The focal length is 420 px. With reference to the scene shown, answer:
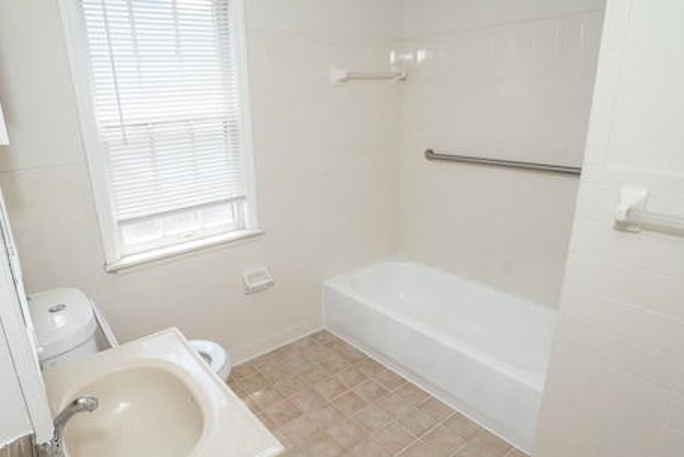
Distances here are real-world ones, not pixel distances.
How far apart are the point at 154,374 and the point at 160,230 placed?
3.41 ft

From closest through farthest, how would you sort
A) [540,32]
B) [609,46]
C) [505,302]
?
1. [609,46]
2. [540,32]
3. [505,302]

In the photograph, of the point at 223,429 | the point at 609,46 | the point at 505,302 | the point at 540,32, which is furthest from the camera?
the point at 505,302

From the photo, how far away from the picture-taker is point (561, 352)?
149cm

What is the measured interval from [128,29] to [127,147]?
1.61 feet

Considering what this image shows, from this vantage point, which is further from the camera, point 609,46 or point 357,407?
point 357,407

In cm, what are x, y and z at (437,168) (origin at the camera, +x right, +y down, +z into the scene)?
(60, -38, 279)

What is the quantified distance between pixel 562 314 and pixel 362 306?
1212mm

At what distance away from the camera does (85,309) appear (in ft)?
4.53

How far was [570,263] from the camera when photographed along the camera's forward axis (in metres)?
1.43

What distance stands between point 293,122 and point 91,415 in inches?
67.0

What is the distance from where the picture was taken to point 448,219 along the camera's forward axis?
282cm

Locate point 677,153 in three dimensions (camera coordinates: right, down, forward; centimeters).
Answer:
(85, -19, 118)

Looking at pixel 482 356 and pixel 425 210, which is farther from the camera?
pixel 425 210

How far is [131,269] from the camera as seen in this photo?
1923mm

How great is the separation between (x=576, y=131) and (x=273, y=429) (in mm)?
2039

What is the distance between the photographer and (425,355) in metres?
2.20

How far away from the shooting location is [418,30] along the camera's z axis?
8.83 ft

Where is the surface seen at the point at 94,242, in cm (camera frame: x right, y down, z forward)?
(-111, 6, 178)

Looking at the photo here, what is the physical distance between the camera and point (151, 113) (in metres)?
1.85

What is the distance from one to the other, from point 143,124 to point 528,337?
2.33 m

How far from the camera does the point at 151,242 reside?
2.02m

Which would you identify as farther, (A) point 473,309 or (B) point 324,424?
(A) point 473,309
